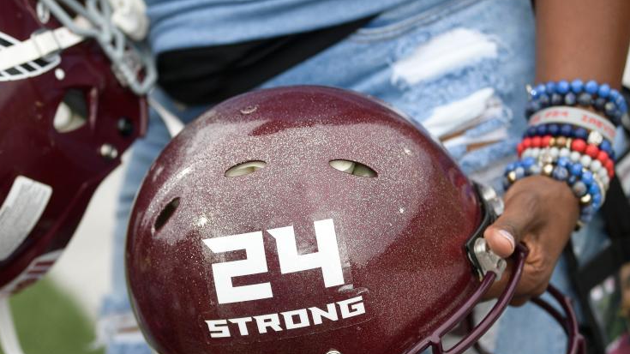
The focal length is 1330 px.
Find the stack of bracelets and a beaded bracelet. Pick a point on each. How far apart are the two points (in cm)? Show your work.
Stack of bracelets: at (571, 139), depth ≈ 89.6 cm
Beaded bracelet: at (578, 98), depth ≈ 89.6 cm
Difference in the image plane ≈ 2.8 cm
Depth difference = 89.6 - 89.6 = 0.0 cm
Straight-line distance = √(difference in the image plane² + depth difference²) = √(2.8² + 0.0²) = 2.8 cm
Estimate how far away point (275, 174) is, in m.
0.868
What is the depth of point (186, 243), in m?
0.874
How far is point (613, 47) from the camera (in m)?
0.911
